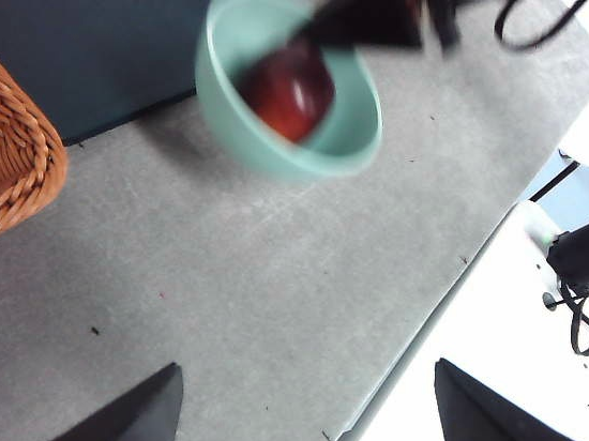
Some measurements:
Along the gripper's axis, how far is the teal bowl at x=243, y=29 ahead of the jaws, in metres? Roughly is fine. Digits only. 0.24
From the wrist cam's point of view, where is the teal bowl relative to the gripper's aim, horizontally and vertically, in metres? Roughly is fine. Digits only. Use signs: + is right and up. (-0.04, +0.10)
